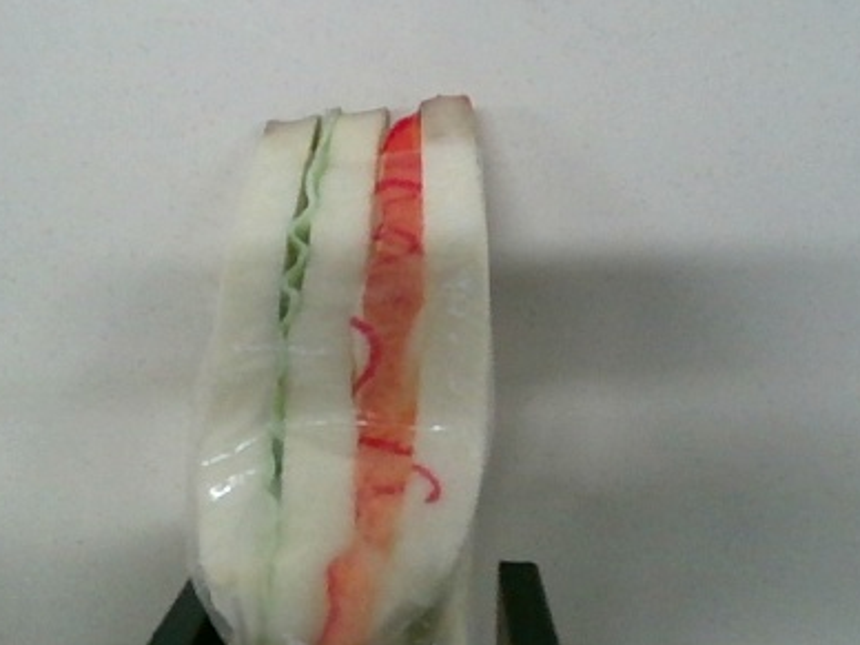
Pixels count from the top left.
The sandwich lies roughly 44 mm from the fingertips.
